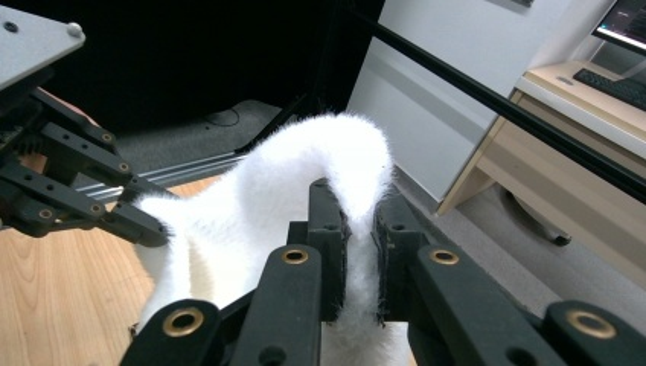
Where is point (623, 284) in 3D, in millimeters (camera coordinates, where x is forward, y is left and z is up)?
(1498, -1378, -458)

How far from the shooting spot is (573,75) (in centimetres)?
119.2

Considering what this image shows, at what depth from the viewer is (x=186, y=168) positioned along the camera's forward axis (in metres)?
1.41

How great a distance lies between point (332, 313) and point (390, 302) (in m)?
0.01

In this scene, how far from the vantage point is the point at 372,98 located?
167.0 cm

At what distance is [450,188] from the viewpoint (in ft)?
4.88

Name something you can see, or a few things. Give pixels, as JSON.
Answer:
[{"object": "white beanie", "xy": [252, 206]}]

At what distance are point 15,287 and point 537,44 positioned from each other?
1.38 m

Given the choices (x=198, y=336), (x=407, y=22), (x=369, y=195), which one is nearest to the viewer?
(x=198, y=336)

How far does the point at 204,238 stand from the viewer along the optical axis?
0.21 metres

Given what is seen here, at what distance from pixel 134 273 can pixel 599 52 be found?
6.615ft

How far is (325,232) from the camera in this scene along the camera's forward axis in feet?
0.27

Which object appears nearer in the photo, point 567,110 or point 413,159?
point 567,110

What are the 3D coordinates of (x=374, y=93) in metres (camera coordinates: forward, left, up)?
(1.650, -0.262, 0.450)

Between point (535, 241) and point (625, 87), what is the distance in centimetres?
74.6

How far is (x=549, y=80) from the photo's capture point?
109.4 cm

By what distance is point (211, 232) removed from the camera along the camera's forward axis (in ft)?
0.68

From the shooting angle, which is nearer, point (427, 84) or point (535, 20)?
point (535, 20)
